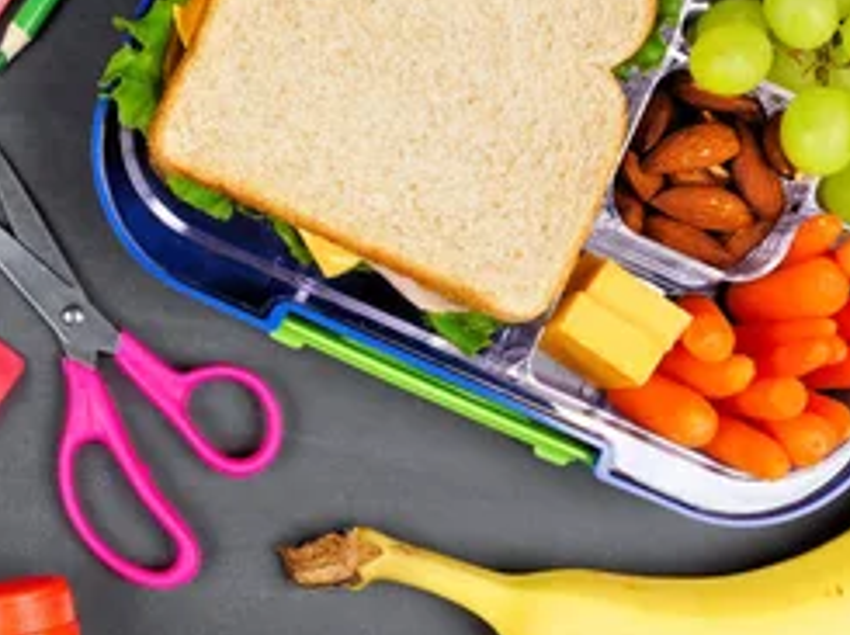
From the viewpoint of this photo, the sandwich on bread located at x=404, y=43 is 67 cm away.
Lengthwise, the lunch box latch located at x=431, y=390 comes in at around 9 cm.
